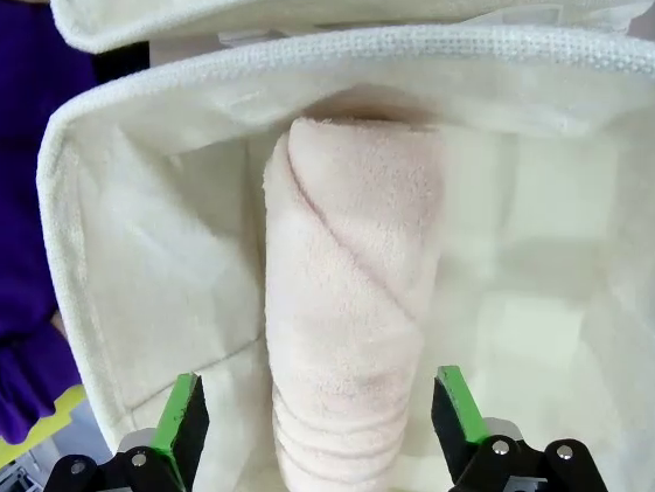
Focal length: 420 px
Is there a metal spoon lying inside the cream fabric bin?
No, there is no metal spoon visible inside the bin.
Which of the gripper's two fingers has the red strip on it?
Neither; both strips are green.
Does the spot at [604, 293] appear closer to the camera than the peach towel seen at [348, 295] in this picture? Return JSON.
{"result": false}
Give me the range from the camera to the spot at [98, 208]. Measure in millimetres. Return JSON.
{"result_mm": 144}
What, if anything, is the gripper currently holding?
Nothing; its jaws are open.
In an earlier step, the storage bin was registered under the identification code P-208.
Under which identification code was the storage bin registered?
The storage bin was registered under the code P-208.
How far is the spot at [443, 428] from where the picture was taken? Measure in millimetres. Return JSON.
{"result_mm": 121}
